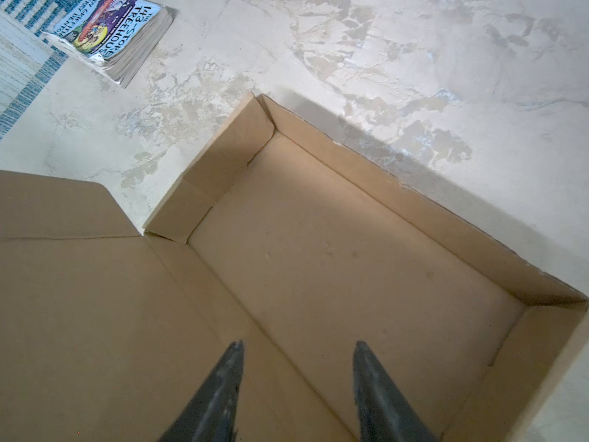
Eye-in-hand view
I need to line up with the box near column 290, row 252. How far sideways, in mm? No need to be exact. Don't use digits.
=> four millimetres left
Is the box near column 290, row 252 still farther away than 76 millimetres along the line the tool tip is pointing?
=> yes
